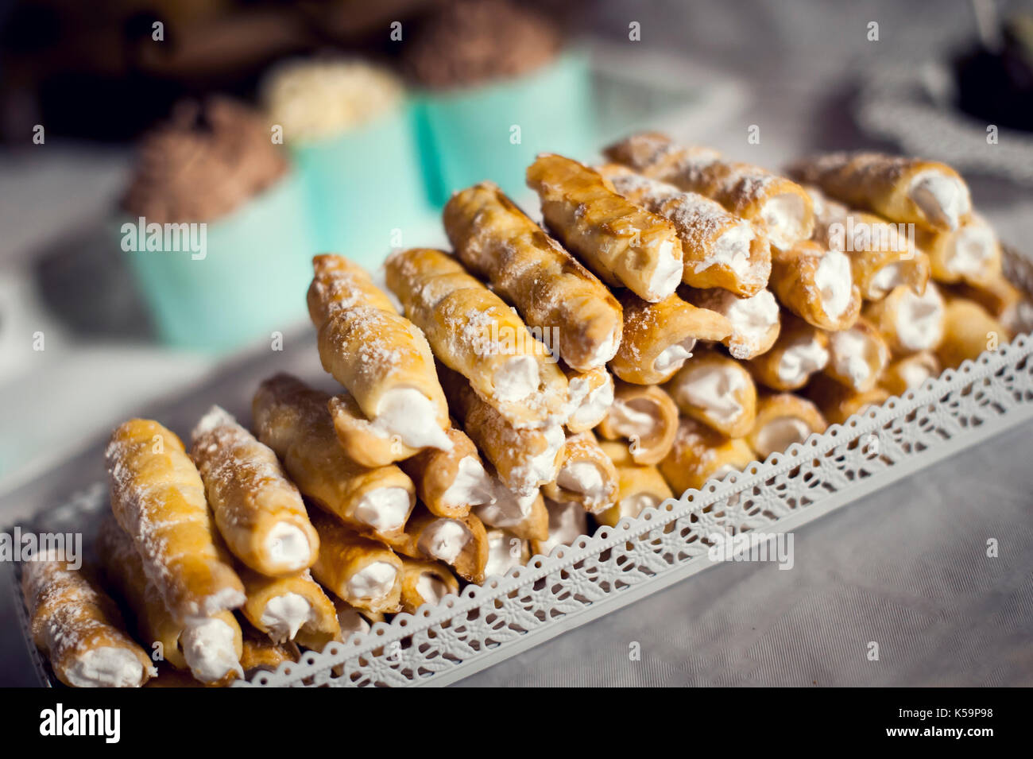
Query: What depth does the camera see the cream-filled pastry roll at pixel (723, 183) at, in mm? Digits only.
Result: 516
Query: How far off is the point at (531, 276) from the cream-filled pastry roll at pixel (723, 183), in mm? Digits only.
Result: 97
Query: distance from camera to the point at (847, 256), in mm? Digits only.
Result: 515
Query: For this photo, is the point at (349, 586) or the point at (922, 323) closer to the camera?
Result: point at (349, 586)
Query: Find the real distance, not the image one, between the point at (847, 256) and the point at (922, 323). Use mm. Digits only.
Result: 51
